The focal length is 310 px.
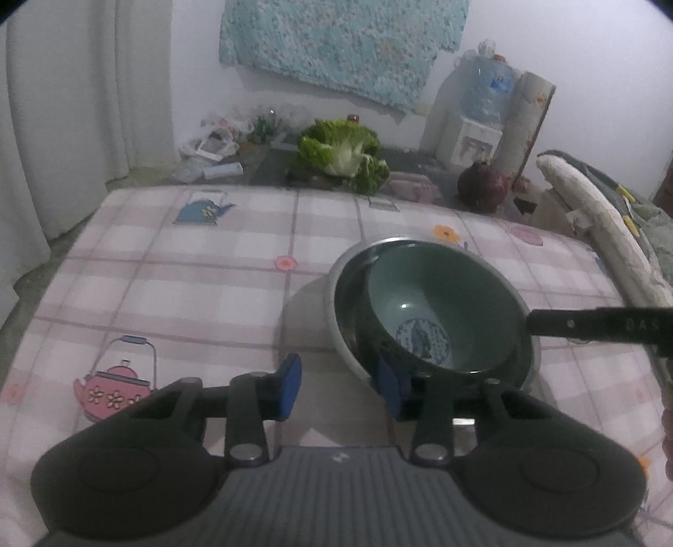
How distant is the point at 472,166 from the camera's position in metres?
0.506

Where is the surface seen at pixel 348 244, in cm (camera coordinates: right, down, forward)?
(0.9, -4.3, 31.7)

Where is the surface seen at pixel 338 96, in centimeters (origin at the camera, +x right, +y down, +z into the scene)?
(-0.6, -112.1, 160.5)

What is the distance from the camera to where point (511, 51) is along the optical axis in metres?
1.229

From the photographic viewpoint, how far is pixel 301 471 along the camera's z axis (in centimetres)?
5.4

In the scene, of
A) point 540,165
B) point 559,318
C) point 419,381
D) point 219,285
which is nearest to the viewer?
point 419,381

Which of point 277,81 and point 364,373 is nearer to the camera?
point 364,373

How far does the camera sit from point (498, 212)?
1.788 ft

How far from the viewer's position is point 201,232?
0.967ft

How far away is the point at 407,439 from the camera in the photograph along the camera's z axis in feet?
0.615

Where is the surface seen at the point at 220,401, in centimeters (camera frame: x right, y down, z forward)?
(-3.7, 3.6, 8.9)

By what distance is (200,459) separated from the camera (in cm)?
5.4

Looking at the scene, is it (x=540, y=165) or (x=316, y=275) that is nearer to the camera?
(x=316, y=275)

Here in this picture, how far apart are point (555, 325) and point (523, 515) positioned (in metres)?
0.166

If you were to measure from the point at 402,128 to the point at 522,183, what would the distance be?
0.871 m

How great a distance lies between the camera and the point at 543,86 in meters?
1.263

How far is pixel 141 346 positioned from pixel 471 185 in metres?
0.545

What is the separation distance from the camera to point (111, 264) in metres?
0.246

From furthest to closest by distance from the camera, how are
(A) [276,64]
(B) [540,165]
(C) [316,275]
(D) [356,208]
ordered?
(A) [276,64] > (B) [540,165] > (D) [356,208] > (C) [316,275]

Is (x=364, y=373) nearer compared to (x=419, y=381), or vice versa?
(x=419, y=381)

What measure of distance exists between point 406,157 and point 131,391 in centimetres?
67.0

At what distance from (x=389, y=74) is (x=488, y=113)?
23.61 inches

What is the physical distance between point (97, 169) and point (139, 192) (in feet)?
3.473
